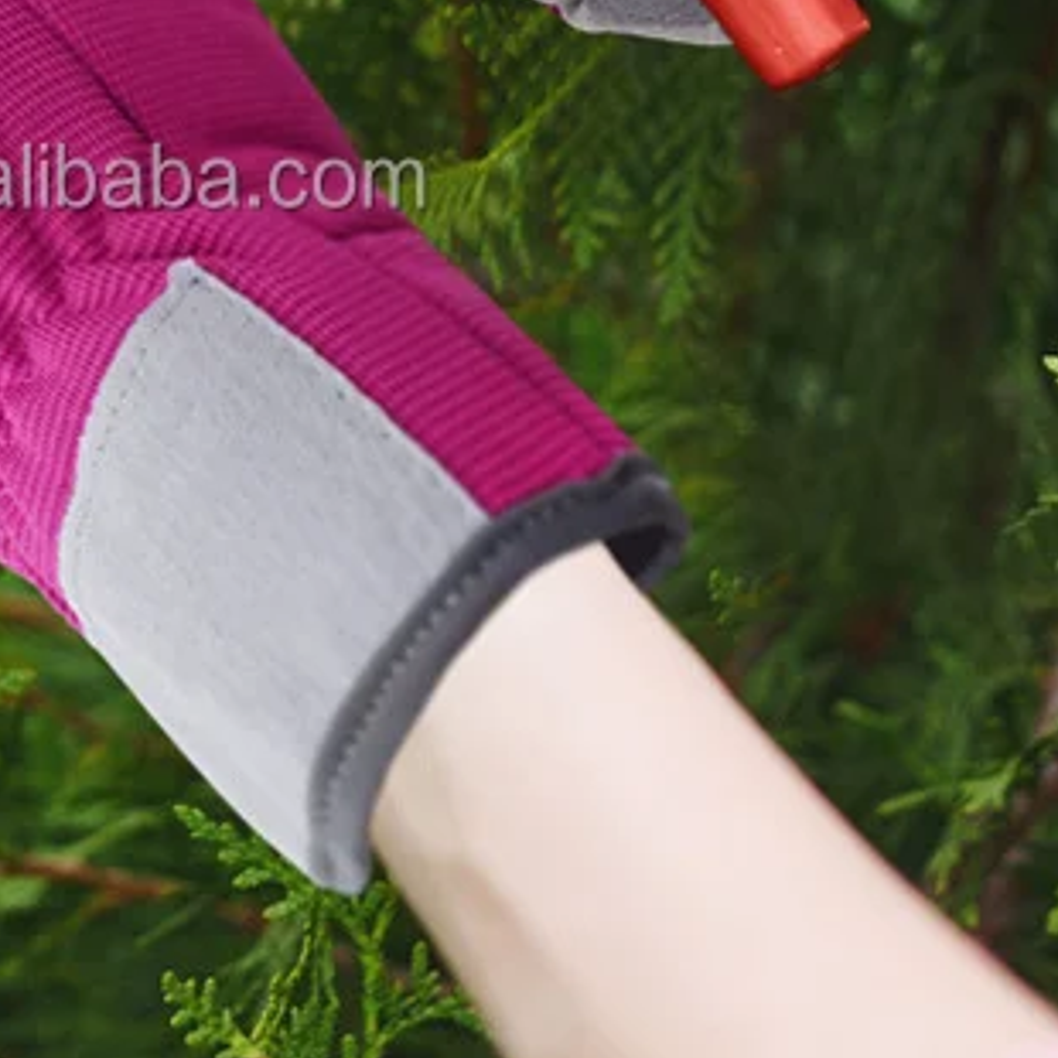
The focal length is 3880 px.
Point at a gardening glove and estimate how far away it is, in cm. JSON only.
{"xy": [73, 244], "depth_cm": 55.0}
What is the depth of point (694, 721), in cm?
48.9
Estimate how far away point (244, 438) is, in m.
0.515
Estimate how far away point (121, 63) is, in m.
0.567
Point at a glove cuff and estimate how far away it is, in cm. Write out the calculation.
Location: (455, 622)
Opposite edges: (308, 865), (643, 455)
Size in pixels = sqrt((643 - 308)^2 + (865 - 455)^2) = 529 px
Actual size: about 6.8 cm
Depth = focal length * actual size / size in pixels = 3880 * 6.8 / 529 = 49.9 cm
